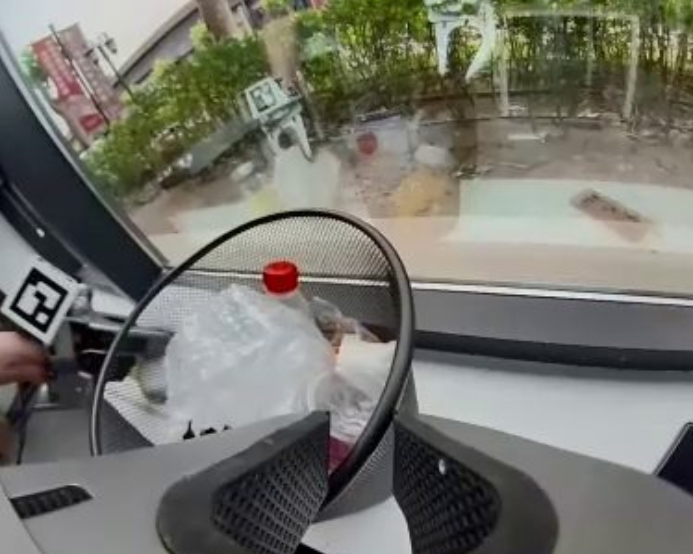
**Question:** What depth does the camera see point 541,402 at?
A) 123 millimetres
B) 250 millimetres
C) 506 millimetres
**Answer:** B) 250 millimetres

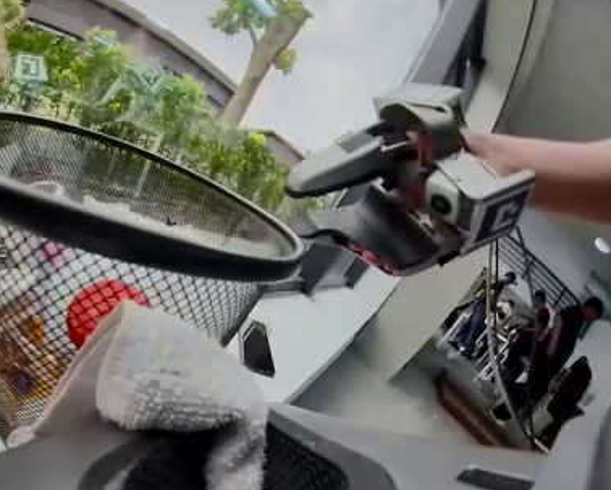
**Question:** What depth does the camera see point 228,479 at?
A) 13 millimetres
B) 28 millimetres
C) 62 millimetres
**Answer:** C) 62 millimetres

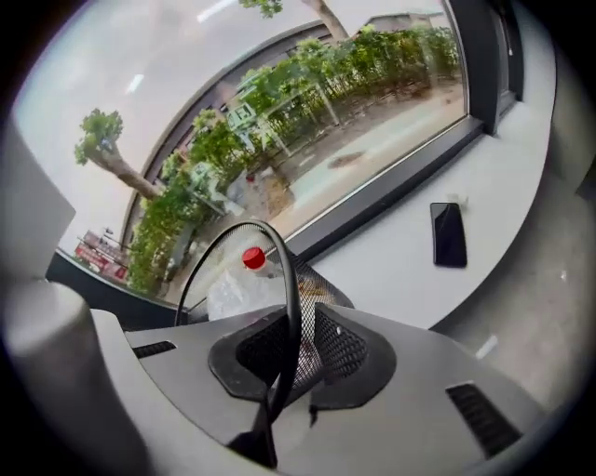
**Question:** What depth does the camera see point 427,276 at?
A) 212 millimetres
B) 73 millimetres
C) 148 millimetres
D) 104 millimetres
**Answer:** A) 212 millimetres

